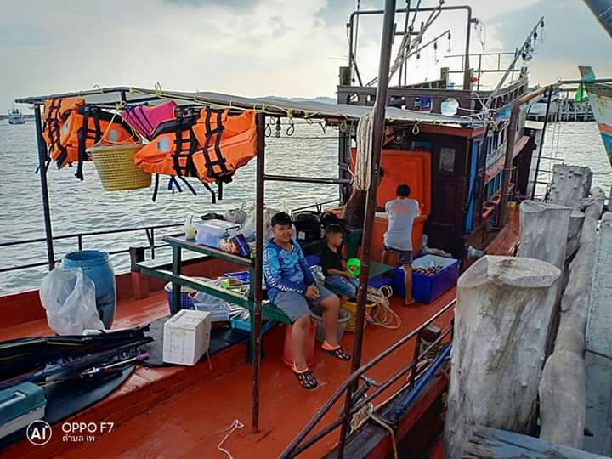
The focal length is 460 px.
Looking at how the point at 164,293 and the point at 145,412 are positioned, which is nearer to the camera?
the point at 145,412

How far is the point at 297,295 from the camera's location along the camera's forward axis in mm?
4000

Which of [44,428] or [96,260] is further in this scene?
[96,260]

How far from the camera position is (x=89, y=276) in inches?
169

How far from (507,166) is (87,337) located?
24.4ft

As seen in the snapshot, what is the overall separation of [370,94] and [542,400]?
593 centimetres

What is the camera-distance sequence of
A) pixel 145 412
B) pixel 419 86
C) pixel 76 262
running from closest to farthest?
pixel 145 412
pixel 76 262
pixel 419 86

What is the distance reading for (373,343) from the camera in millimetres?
4730

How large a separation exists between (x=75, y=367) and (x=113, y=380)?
0.98 ft

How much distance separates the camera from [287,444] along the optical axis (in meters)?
3.22

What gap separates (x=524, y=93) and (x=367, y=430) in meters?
10.8

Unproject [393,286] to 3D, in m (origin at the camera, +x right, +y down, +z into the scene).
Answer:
(1.15, 0.75, 5.97)

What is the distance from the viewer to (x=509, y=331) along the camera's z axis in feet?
5.79

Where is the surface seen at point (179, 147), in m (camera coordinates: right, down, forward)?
(-0.89, -0.58, 3.21)

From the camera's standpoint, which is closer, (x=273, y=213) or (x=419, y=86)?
(x=273, y=213)

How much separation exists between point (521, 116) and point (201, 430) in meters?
10.7

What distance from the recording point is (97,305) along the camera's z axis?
171 inches

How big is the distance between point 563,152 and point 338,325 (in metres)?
36.6

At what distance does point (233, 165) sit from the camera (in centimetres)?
296

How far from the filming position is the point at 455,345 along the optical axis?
2000 millimetres

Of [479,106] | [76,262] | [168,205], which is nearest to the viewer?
[76,262]

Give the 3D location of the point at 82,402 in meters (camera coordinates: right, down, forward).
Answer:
(-1.59, 1.23, 3.26)

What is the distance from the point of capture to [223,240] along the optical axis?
4148 millimetres
